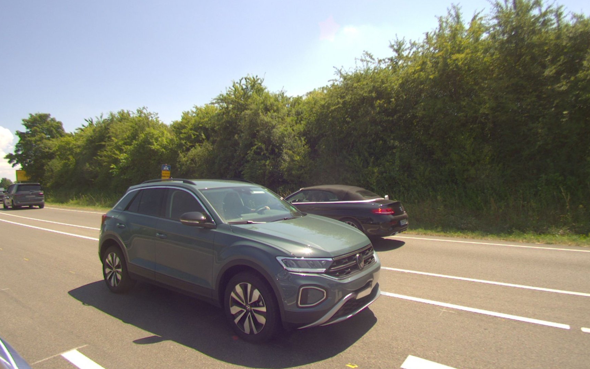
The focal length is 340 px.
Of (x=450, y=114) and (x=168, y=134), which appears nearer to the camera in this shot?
(x=450, y=114)

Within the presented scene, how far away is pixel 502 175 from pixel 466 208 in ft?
5.43

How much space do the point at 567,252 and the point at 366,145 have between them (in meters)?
8.83

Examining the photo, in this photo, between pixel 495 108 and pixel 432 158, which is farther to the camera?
pixel 432 158

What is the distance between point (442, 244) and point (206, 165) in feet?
54.6

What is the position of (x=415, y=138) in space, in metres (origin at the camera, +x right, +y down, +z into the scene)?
(5.10, -1.90, 14.76)

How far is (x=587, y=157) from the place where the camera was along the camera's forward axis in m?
11.5

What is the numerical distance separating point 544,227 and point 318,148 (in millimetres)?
9826

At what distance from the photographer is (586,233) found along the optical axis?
9.67 meters

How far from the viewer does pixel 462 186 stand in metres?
12.7

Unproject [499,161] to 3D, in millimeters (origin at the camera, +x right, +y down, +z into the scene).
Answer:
(7320, -805, 12666)

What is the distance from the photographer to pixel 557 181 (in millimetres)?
11415

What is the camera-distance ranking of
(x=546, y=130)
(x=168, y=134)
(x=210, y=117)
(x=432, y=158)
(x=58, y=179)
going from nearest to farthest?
(x=546, y=130) < (x=432, y=158) < (x=210, y=117) < (x=168, y=134) < (x=58, y=179)

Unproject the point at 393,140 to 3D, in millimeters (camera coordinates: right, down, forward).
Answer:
(3971, -1737, 14014)

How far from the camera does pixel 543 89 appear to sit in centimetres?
1241

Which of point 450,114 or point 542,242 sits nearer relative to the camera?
point 542,242

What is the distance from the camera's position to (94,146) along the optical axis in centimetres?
3364

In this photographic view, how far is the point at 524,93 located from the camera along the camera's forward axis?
1300cm

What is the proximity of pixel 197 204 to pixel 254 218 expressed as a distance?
114cm

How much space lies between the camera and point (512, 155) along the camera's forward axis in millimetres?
14157

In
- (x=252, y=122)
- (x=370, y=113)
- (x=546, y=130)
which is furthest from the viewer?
(x=252, y=122)

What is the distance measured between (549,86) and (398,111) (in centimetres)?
532

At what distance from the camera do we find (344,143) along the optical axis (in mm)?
16446
